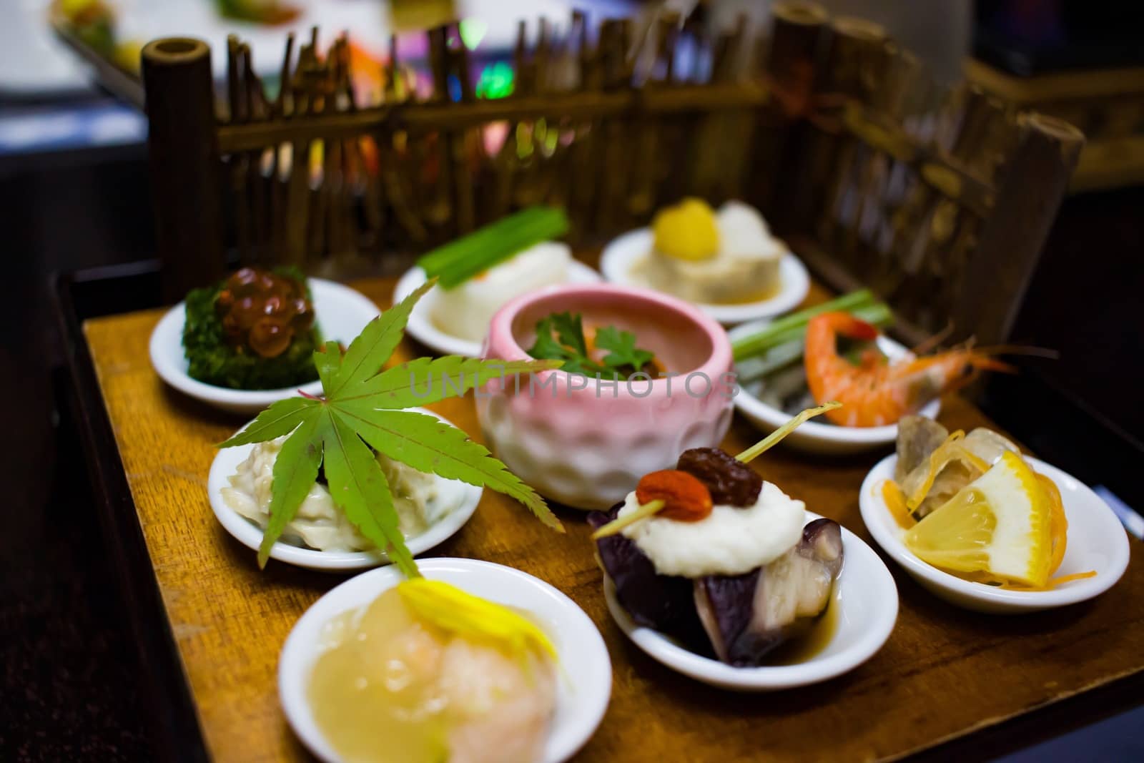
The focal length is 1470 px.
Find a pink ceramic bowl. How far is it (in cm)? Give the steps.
Pixel: (606, 417)
Endpoints: (485, 432), (730, 355)
Size in the image = sqrt((730 - 485)^2 + (432 - 355)^2) = 257 px
True size ≈ 7.7 cm
Distance = focal length * true size / size in the image = 1470 * 7.7 / 257 = 44.0 cm
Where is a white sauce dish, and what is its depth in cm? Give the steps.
Pixel: (329, 557)
Endpoints: (214, 511), (463, 525)
Size in the image = sqrt((463 - 214)^2 + (525 - 511)^2) = 249 px
True size ≈ 7.1 cm
Distance = focal length * true size / size in the image = 1470 * 7.1 / 249 = 41.9 cm
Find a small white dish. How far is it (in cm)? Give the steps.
Pixel: (838, 656)
Endpoints: (655, 658), (897, 606)
Size in the image = sqrt((897 - 655)^2 + (658 - 606)^2) = 248 px
True size ≈ 6.6 cm
Distance = focal length * true size / size in the image = 1470 * 6.6 / 248 = 39.1 cm
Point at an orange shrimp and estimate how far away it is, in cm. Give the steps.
Pixel: (881, 379)
Endpoints: (806, 365), (1012, 370)
Size in the image = sqrt((1012 - 806)^2 + (370 - 365)^2) = 206 px
True size ≈ 7.0 cm
Distance = focal length * true size / size in the image = 1470 * 7.0 / 206 = 50.0 cm
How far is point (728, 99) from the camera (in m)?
0.611
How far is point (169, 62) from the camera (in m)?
0.483
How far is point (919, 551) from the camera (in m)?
0.428
